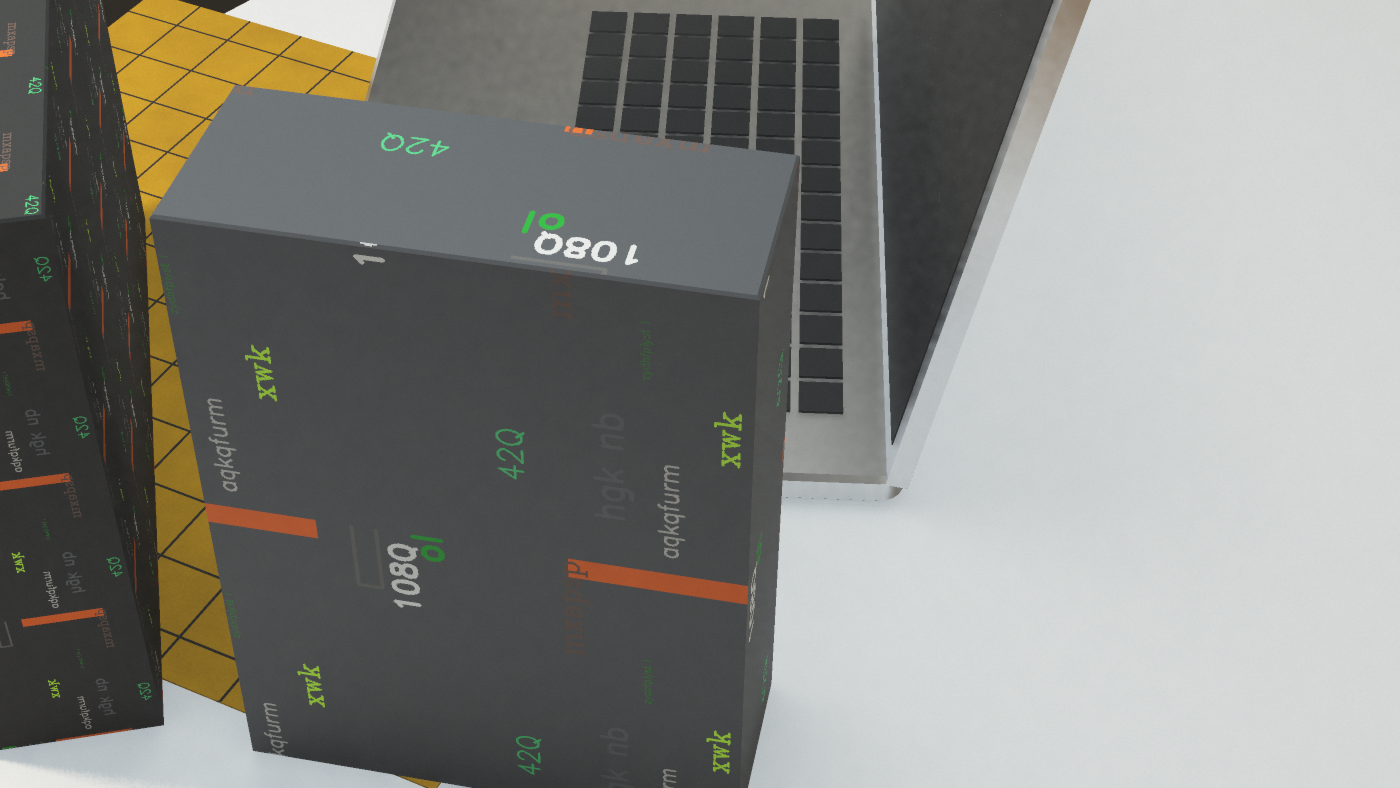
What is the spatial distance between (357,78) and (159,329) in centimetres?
18.2

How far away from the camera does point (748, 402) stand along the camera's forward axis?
53.5cm

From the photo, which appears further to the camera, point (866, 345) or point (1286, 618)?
point (866, 345)

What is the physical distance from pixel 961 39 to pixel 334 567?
0.981ft

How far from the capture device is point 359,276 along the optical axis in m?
0.53

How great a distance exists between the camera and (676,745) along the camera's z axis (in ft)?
2.06

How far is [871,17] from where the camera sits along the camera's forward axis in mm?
973

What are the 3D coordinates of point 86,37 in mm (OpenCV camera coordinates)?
(-205, -119, 723)

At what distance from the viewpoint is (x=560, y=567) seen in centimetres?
58.8

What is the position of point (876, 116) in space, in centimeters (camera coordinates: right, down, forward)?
(7.4, -11.7, 91.1)

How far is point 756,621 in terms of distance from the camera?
0.61 meters

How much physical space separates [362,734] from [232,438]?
0.12 metres

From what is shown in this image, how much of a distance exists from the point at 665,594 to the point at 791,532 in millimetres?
166

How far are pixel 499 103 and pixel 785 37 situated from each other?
0.440 feet

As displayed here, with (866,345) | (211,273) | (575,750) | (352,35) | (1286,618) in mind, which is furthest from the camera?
(352,35)

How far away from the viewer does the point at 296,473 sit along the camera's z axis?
0.58 meters

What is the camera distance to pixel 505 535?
58.4 cm

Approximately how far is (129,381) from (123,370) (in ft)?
0.05

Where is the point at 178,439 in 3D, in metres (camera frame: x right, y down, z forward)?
(-0.188, 0.016, 0.777)

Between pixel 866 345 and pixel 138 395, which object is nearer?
pixel 138 395

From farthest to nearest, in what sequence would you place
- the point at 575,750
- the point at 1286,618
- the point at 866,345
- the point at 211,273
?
the point at 866,345 → the point at 1286,618 → the point at 575,750 → the point at 211,273

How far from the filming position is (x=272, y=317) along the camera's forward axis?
548 mm
